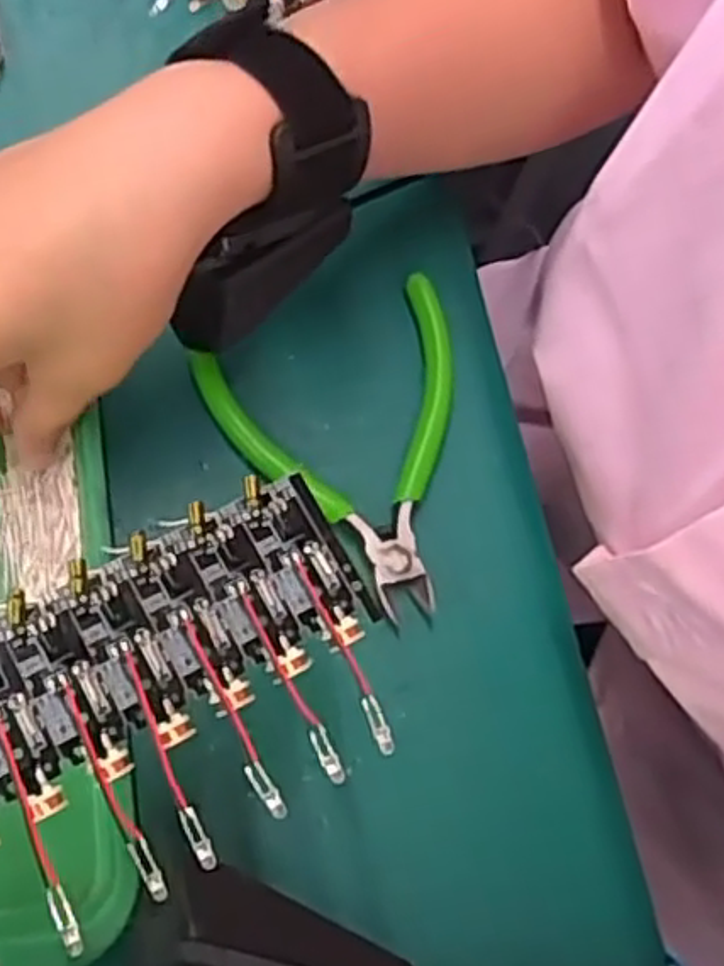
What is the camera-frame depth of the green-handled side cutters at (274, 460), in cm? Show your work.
Edges: (425, 276), (427, 615)
True size across the line of sight ~ 11.3 cm
Apparent size = sqrt((427 - 425)**2 + (615 - 276)**2) = 339 px
Focal length ~ 1000 px
Distance = focal length * true size / apparent size = 1000 * 11.3 / 339 = 33.3 cm
